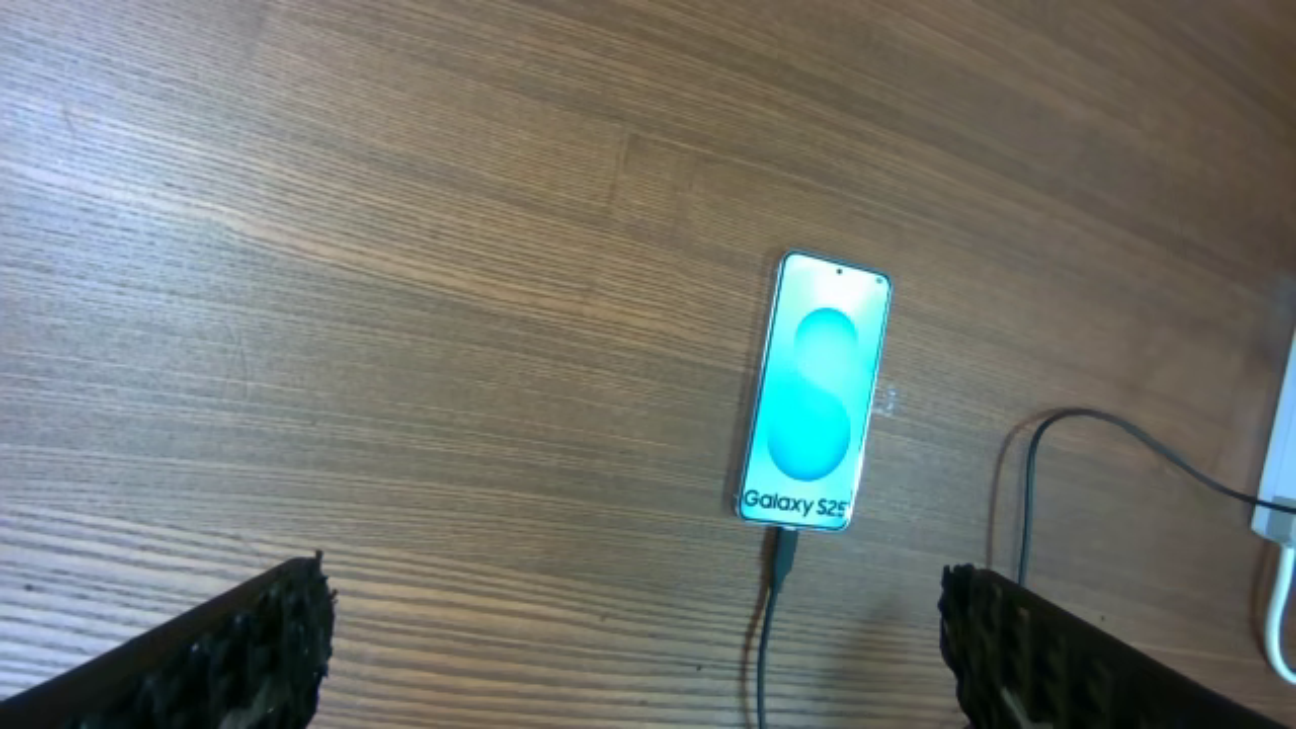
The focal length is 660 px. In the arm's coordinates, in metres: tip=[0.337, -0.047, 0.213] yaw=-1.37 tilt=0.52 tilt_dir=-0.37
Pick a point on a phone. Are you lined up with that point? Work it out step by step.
Phone: pixel (802, 464)
Going straight down, the gripper lands at: (502, 425)
Error right in the picture ≈ 0.159 m
Error up in the picture ≈ -0.025 m
Picture right, in the arm's axes = (cos(yaw), sin(yaw)) = (cos(-1.37), sin(-1.37)) = (0.199, -0.980)
Picture up, in the arm's axes = (-sin(yaw), cos(yaw)) = (0.980, 0.199)
Move = error right * picture right + error up * picture up = 0.159 * (0.199, -0.980) + (-0.025) * (0.980, 0.199) = (0.007, -0.161) m
Goal = tip + move = (0.337, -0.047) + (0.007, -0.161) = (0.344, -0.208) m
Distance to move = sqrt(0.007^2 + (-0.161)^2) = 0.161 m
Lined up (within 0.02 m)? 0.161 >= 0.02, so no
